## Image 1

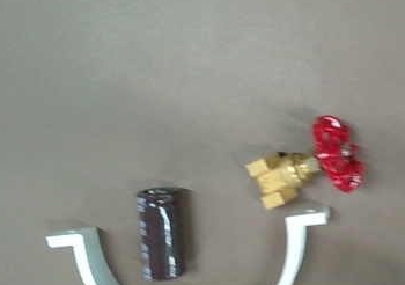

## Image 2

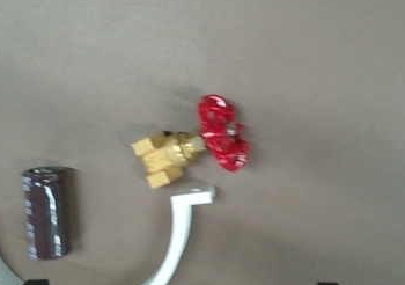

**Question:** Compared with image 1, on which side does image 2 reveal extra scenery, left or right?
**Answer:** right

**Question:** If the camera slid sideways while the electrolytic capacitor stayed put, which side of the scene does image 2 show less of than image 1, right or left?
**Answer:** left

